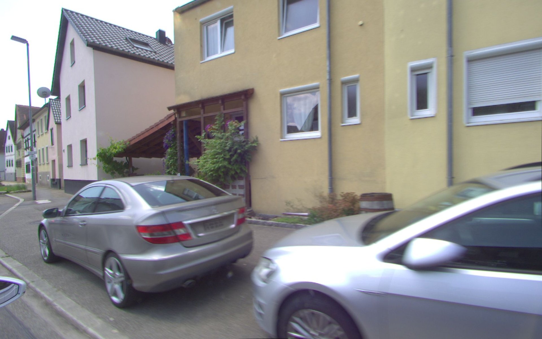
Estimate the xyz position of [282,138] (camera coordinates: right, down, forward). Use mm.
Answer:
(332, -987, 7842)

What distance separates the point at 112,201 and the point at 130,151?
34.3 ft

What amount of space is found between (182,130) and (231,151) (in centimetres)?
460

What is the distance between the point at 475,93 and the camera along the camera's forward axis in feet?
18.2

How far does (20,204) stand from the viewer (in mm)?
12964

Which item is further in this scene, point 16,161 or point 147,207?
point 16,161

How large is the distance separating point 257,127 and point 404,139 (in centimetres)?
396

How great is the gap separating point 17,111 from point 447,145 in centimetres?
5737

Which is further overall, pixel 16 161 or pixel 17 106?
pixel 16 161

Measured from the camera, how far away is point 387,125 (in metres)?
6.30

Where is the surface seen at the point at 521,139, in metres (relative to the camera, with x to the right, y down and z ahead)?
(4.64, -0.63, 5.13)

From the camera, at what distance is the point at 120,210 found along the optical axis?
3.19 m

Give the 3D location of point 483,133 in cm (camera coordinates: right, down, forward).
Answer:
(415, -78, 542)

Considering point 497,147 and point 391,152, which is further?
point 391,152

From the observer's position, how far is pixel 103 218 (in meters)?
3.36

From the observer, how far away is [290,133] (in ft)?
30.3

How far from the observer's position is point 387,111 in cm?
630

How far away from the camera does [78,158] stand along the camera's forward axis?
15.4m

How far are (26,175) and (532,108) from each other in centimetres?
5321

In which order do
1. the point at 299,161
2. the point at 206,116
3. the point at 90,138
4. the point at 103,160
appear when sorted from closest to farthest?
the point at 299,161 → the point at 206,116 → the point at 103,160 → the point at 90,138

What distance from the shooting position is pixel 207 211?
126 inches

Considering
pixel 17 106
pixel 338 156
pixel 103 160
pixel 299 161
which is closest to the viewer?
pixel 338 156

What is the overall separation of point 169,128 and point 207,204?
8652mm
